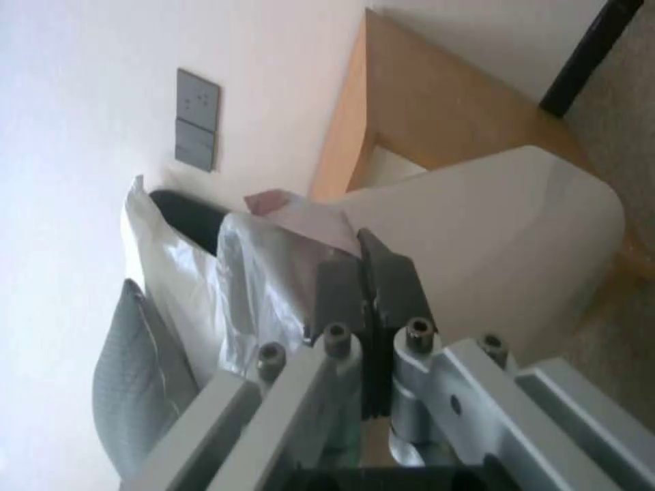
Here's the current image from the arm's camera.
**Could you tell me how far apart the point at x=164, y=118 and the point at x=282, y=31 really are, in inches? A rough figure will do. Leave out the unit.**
12

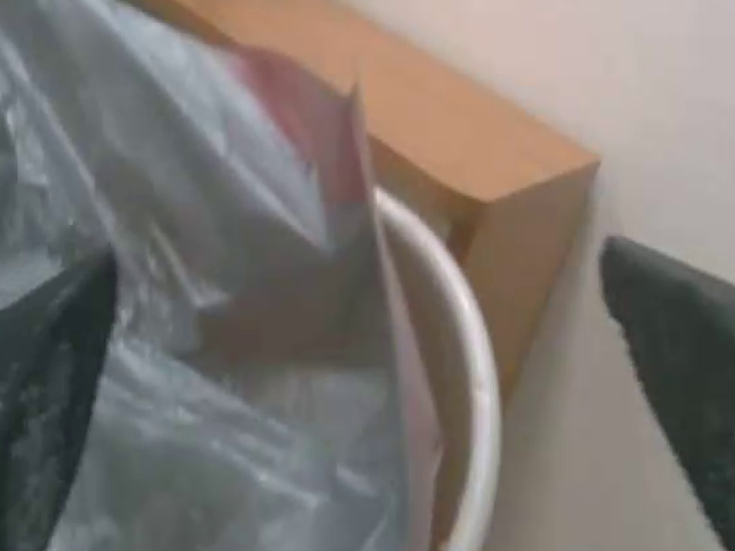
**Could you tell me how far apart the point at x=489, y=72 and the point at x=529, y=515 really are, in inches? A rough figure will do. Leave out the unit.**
14

